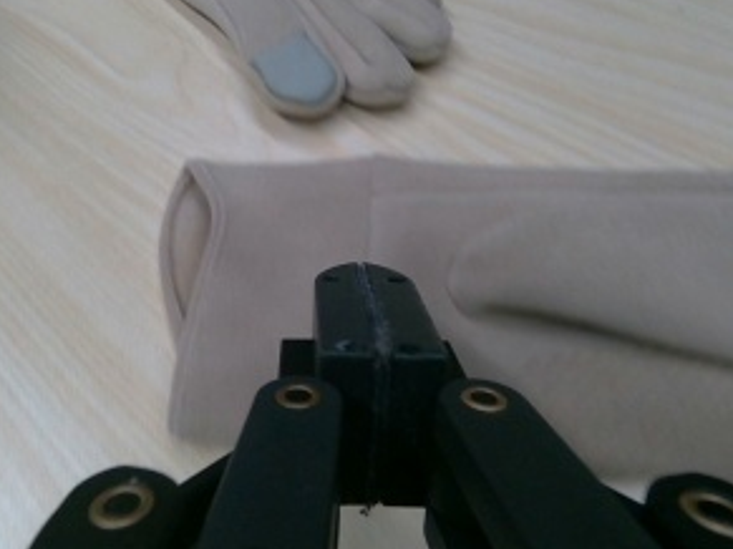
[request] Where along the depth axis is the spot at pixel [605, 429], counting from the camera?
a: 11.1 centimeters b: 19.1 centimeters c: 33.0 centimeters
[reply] a: 11.1 centimeters
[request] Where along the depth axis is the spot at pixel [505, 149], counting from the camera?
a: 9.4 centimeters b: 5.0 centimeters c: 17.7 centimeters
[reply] c: 17.7 centimeters
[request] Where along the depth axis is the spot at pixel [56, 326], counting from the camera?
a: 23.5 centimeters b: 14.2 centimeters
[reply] b: 14.2 centimeters
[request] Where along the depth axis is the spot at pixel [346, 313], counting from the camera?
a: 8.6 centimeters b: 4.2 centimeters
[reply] a: 8.6 centimeters
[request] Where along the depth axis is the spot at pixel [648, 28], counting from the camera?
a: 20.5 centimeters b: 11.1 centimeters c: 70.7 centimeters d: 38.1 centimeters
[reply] a: 20.5 centimeters
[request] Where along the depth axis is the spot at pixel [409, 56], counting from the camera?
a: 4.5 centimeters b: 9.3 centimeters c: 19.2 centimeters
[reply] c: 19.2 centimeters
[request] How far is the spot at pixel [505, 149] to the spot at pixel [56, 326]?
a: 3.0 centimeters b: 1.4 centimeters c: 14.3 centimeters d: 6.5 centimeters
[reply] c: 14.3 centimeters
